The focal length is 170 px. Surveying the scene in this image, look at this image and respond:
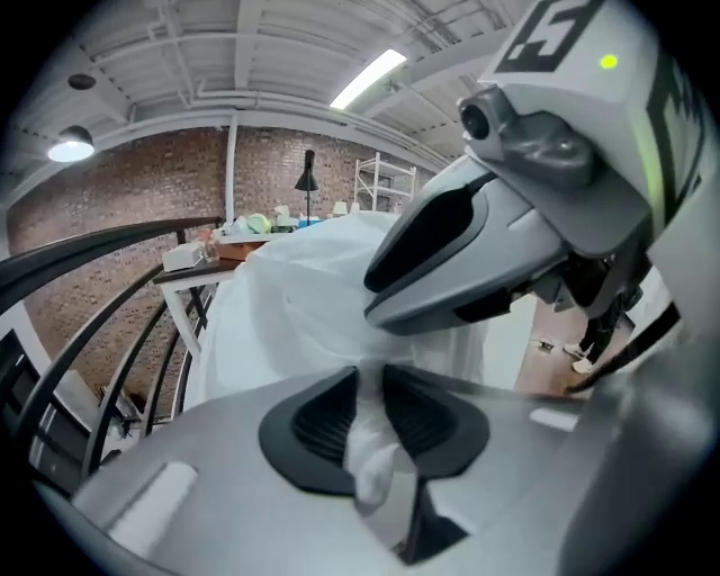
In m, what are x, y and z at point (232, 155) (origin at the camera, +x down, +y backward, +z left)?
(-1.773, -1.668, 1.824)

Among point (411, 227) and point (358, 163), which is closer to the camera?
point (411, 227)

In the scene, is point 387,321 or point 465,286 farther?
point 387,321

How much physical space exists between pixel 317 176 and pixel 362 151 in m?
1.07

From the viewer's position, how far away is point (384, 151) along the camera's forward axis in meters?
2.98

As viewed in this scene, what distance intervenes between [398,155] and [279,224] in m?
3.69

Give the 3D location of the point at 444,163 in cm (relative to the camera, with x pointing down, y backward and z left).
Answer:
(-304.1, -355.5, -203.8)

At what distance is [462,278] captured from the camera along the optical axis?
77mm

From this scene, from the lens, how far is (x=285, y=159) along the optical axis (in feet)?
7.17

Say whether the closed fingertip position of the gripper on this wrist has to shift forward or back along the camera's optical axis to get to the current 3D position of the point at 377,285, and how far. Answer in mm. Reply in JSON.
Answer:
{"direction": "forward", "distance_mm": 27}

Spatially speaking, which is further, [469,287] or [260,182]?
[260,182]

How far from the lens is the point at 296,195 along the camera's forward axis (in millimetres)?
2497

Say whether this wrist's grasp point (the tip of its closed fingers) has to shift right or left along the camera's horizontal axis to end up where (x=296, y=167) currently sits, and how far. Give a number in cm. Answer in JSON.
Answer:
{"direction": "left", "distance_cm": 109.9}

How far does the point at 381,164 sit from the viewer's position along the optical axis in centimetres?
248.1

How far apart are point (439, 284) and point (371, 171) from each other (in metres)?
3.58

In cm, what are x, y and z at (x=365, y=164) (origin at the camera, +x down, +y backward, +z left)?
(-210.4, -265.8, -1.4)

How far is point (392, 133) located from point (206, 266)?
3584mm

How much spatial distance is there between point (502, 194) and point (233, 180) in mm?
3070

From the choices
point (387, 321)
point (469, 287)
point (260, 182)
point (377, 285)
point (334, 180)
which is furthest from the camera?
point (334, 180)

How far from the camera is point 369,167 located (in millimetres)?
2697

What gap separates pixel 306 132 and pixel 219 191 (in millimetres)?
1656

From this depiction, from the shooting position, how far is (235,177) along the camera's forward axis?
74.81 inches

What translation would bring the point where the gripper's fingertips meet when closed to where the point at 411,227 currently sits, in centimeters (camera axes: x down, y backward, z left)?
(-9.5, -1.0, -2.7)

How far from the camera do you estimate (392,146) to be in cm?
302.2

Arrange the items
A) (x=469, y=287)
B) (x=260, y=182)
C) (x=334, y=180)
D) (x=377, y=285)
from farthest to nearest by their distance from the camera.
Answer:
1. (x=334, y=180)
2. (x=260, y=182)
3. (x=377, y=285)
4. (x=469, y=287)

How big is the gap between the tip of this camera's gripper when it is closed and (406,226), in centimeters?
9.9

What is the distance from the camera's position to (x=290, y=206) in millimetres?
2516
